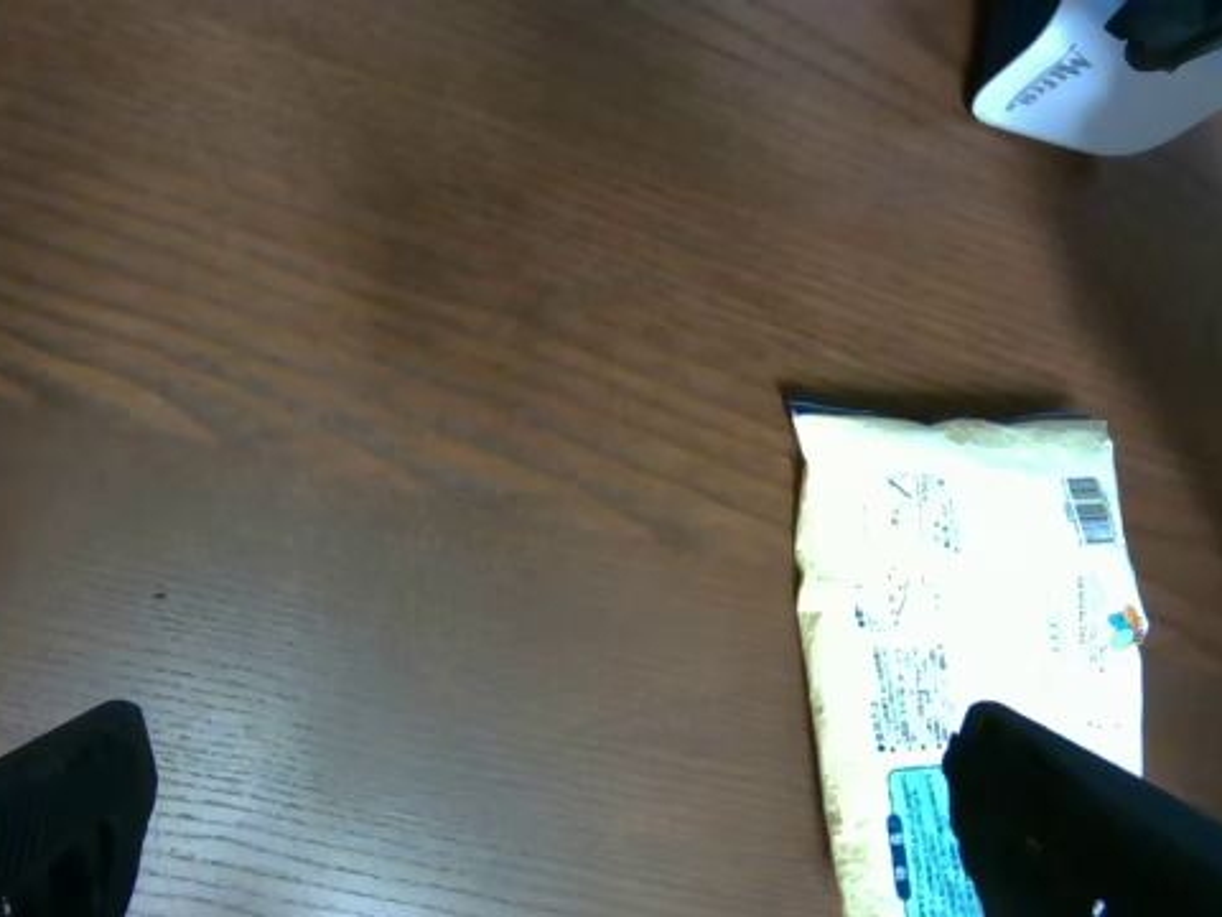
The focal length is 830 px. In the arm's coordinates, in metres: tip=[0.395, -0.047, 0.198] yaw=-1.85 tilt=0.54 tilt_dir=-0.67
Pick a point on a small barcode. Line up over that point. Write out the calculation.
Small barcode: pixel (1088, 500)
Going straight down, the gripper lands at: (412, 575)
Offset right in the image ≈ 0.237 m
Offset up in the image ≈ 0.029 m
Image right, in the arm's axes = (cos(yaw), sin(yaw)) = (cos(-1.85), sin(-1.85)) = (-0.276, -0.961)
Image up, in the arm's axes = (-sin(yaw), cos(yaw)) = (0.961, -0.276)
Move = offset right × image right + offset up × image up = 0.237 × (-0.276, -0.961) + 0.029 × (0.961, -0.276) = (-0.038, -0.236) m
Goal = tip + move = (0.395, -0.047) + (-0.038, -0.236) = (0.357, -0.283) m
Length of the move = √((-0.038)² + (-0.236)²) = 0.239 m
Lined up already (within 0.02 m)? 0.239 ≥ 0.02, so no
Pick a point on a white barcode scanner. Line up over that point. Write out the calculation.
White barcode scanner: pixel (1060, 90)
Going straight down, the gripper lands at: (412, 575)
Offset right in the image ≈ 0.241 m
Offset up in the image ≈ 0.187 m
Image right, in the arm's axes = (cos(yaw), sin(yaw)) = (cos(-1.85), sin(-1.85)) = (-0.276, -0.961)
Image up, in the arm's axes = (-sin(yaw), cos(yaw)) = (0.961, -0.276)
Move = offset right × image right + offset up × image up = 0.241 × (-0.276, -0.961) + 0.187 × (0.961, -0.276) = (0.113, -0.283) m
Goal = tip + move = (0.395, -0.047) + (0.113, -0.283) = (0.508, -0.330) m
Length of the move = √(0.113² + (-0.283)²) = 0.305 m
Lined up already (within 0.02 m)? 0.305 ≥ 0.02, so no
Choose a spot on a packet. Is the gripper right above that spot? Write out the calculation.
Packet: pixel (971, 602)
Going straight down, the gripper lands at: (412, 575)
Offset right in the image ≈ 0.198 m
Offset up in the image ≈ -0.009 m
Image right, in the arm's axes = (cos(yaw), sin(yaw)) = (cos(-1.85), sin(-1.85)) = (-0.276, -0.961)
Image up, in the arm's axes = (-sin(yaw), cos(yaw)) = (0.961, -0.276)
Move = offset right × image right + offset up × image up = 0.198 × (-0.276, -0.961) + (-0.009) × (0.961, -0.276) = (-0.063, -0.188) m
Goal = tip + move = (0.395, -0.047) + (-0.063, -0.188) = (0.332, -0.235) m
Length of the move = √((-0.063)² + (-0.188)²) = 0.198 m
Lined up (within 0.02 m)? 0.198 ≥ 0.02, so no
